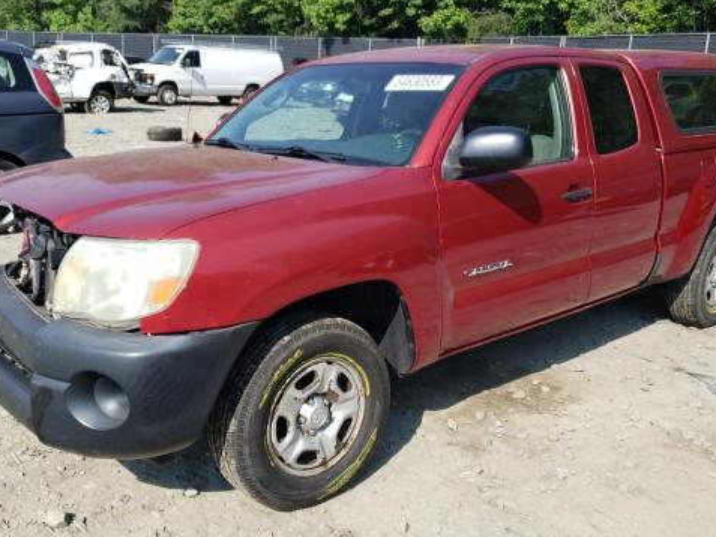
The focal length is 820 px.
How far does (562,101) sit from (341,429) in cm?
209

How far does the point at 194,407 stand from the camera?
2.88 meters

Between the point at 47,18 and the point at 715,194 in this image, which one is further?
the point at 47,18

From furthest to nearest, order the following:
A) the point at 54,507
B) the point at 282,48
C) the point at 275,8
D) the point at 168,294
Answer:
the point at 275,8, the point at 282,48, the point at 54,507, the point at 168,294

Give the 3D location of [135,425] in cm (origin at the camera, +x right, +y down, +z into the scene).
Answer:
(-75, 53, 284)

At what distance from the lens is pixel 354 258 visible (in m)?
3.20

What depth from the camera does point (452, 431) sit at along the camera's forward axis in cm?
406

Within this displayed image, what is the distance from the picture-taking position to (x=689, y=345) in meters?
5.37

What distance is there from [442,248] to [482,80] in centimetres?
88

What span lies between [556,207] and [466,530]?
164 centimetres

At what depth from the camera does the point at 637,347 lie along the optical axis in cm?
531

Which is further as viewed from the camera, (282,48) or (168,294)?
(282,48)

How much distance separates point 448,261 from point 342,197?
2.00 feet

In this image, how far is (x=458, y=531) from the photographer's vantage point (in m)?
3.25

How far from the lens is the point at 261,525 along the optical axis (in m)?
3.25

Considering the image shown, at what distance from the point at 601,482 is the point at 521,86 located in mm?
1920

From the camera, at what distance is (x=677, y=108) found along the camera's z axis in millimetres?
4927

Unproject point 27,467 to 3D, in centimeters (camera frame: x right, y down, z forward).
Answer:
(-142, 86, 362)

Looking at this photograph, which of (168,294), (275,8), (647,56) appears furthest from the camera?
(275,8)

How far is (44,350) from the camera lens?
2933mm

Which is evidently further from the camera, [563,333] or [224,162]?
[563,333]

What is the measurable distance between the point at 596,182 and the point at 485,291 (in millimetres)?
991

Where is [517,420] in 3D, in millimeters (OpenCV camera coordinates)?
(807, 771, 4192)
